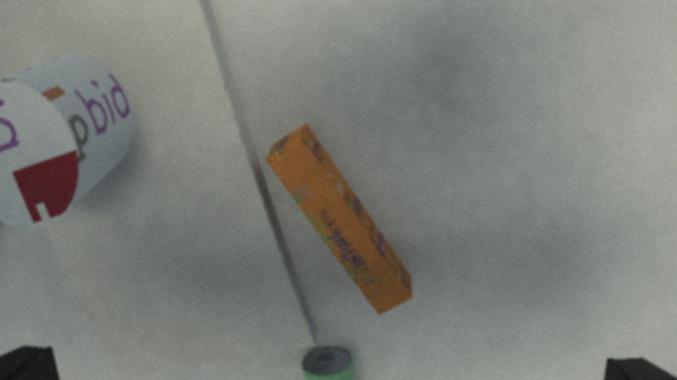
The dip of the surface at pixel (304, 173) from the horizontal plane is 0°.
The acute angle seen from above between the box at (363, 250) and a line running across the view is 57°.
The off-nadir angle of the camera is 22°.
